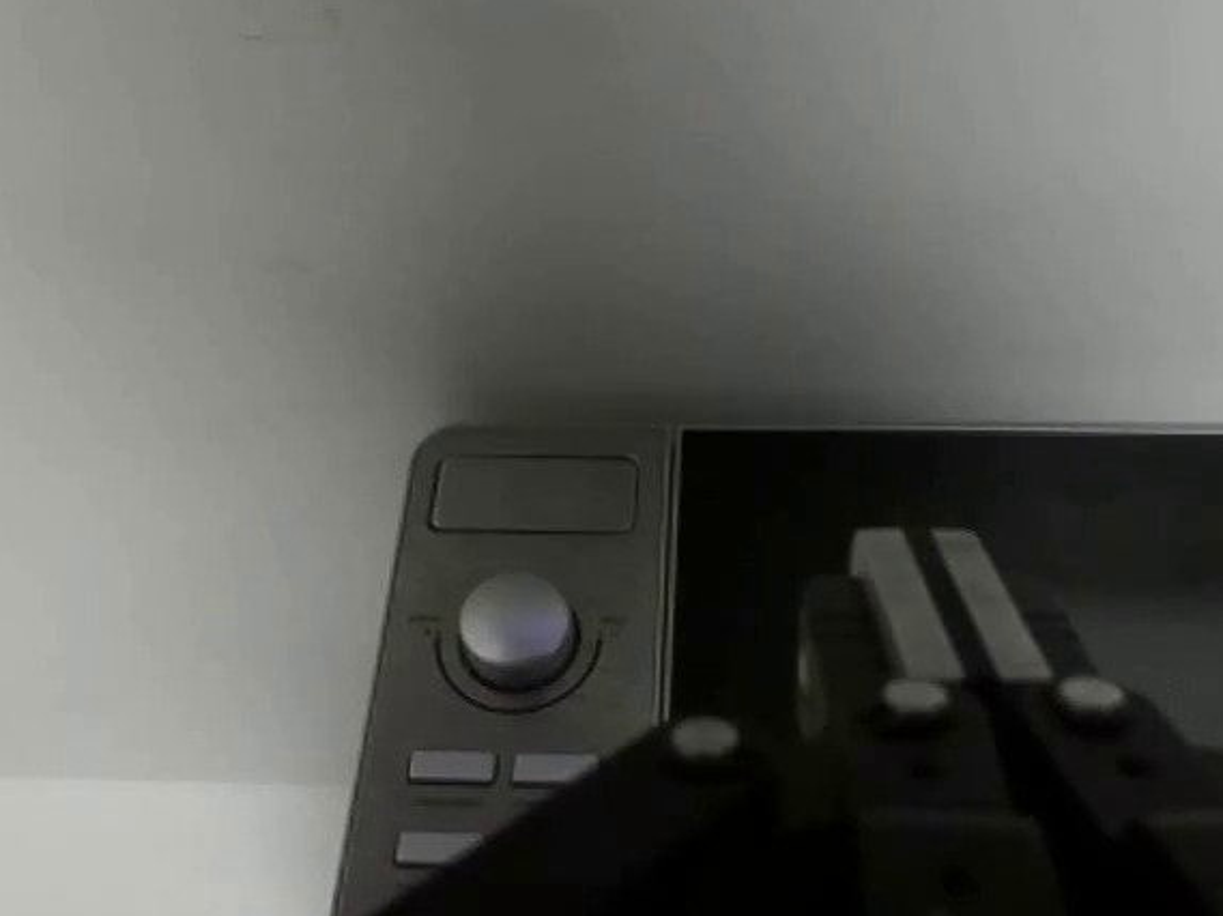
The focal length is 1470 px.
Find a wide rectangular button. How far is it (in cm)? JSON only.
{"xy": [445, 768], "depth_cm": 37.5}
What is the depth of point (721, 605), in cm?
40.2
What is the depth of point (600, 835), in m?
0.109
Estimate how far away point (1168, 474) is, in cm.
42.2
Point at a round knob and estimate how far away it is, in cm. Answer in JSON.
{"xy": [512, 611], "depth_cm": 38.9}
